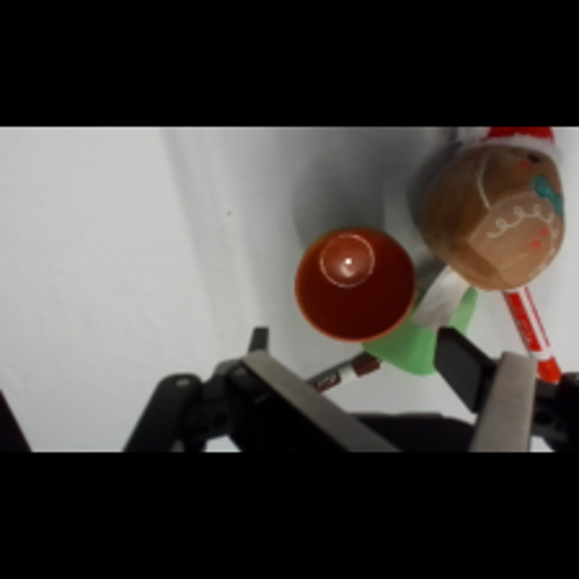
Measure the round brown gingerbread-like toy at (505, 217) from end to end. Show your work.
Physical size: about 9.3 cm
Endpoints: (451, 163), (550, 262)
Size in pixels = sqrt((550 - 451)^2 + (262 - 163)^2) = 140 px
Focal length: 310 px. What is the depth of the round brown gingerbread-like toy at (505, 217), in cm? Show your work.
Depth = focal length * physical size / size in pixels = 310 * 9.3 / 140 = 20.6 cm
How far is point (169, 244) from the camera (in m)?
0.315
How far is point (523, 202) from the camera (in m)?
0.195
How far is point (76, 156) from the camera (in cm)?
30.0
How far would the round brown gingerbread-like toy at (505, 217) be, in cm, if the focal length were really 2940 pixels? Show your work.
Depth = focal length * physical size / size in pixels = 2940 * 9.3 / 140 = 195.3 cm
